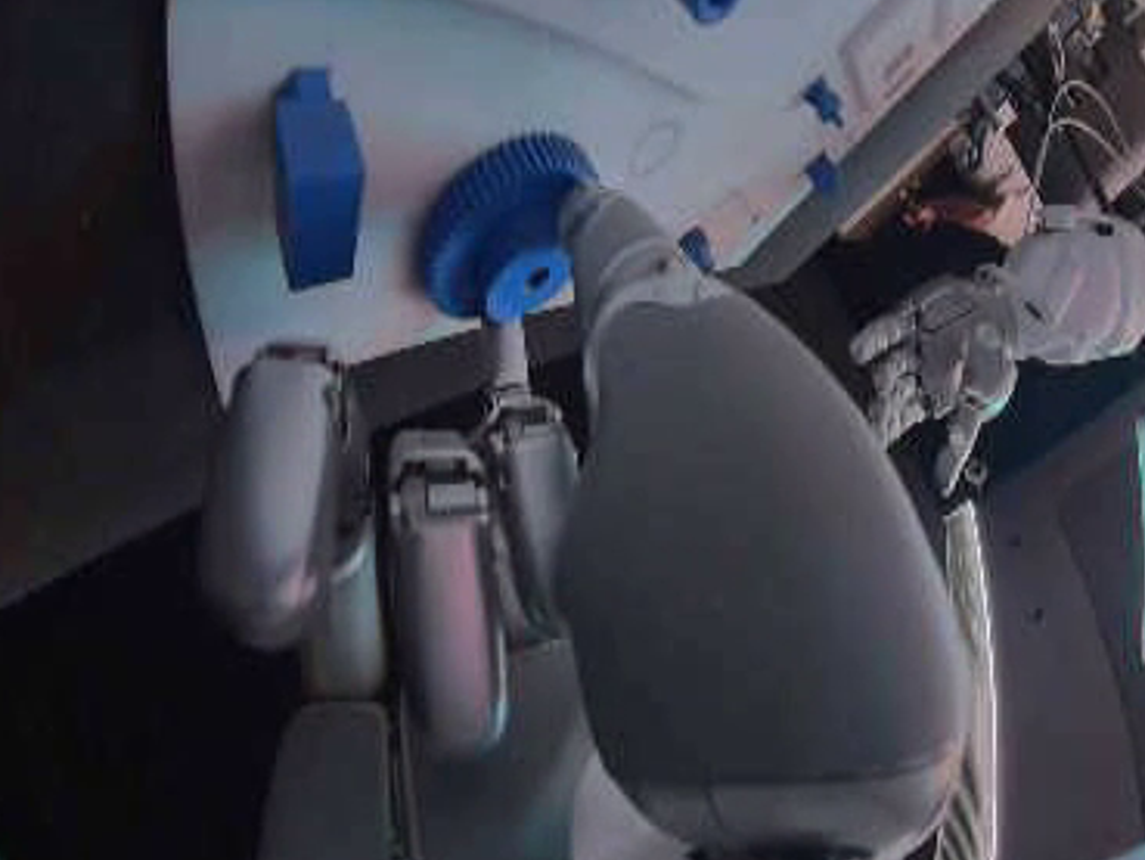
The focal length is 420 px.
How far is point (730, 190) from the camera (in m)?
0.224
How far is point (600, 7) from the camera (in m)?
0.074
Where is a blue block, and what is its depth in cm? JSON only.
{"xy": [318, 175], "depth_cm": 4.9}
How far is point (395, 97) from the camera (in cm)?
7.1
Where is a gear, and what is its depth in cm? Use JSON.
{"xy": [507, 225], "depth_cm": 11.0}
